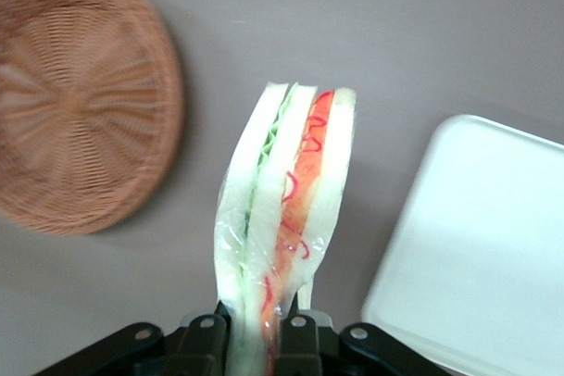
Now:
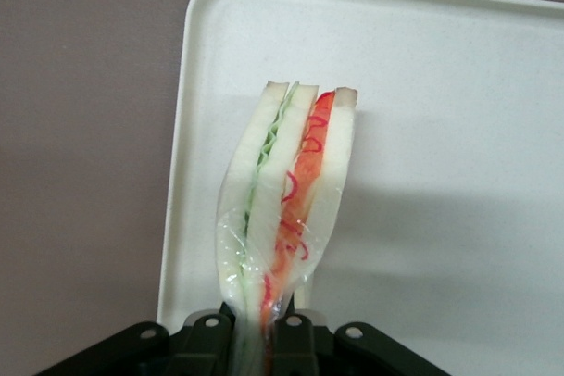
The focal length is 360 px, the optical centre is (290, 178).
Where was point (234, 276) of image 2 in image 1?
moved
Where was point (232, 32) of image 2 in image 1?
[452, 144]
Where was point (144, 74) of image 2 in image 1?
[390, 155]
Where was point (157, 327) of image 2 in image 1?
on the gripper
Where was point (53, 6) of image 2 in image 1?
hidden
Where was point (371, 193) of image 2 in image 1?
[511, 251]
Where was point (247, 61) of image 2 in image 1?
[456, 162]
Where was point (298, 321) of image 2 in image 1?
on the gripper
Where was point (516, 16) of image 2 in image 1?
out of view
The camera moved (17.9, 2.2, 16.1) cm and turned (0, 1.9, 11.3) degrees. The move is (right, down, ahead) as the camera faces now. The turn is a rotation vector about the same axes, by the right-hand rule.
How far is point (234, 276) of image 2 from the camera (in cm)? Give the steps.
Same point in image 1: it moved, so can't triangulate
Depth by eye ≈ 12.6 cm
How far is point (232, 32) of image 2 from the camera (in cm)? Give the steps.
Same point in image 1: (452, 144)
Lens distortion: small
Corrected for the turn = (452, 144) rotated by (0, -1.9, -11.3) degrees = (428, 115)
Parallax in x = 428 - 232 = 196 px
Pixels from centre = 428 - 290 = 138 px
Depth = (focal length × move right - pixels from centre × move ahead) / parallax = (360 × 17.9 - 138 × 16.1) / 196 = (6444 - 2221.8) / 196 = 4222.2 / 196 = 21.5 cm
